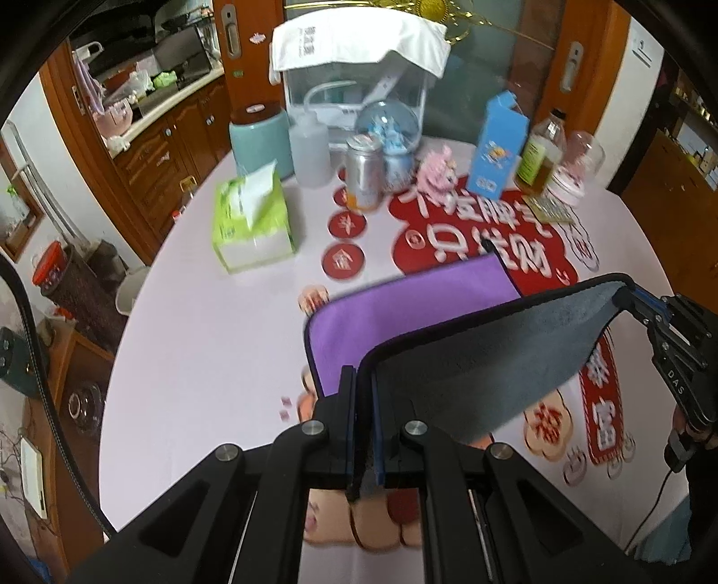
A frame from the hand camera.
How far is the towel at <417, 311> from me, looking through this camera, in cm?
roughly 31.8 cm

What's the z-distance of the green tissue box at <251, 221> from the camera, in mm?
roughly 306 mm

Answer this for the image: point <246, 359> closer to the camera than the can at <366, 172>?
yes

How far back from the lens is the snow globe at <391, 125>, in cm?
roughly 34.8 cm

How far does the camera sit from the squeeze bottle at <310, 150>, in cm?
roughly 37.9 cm

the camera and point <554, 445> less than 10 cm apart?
no

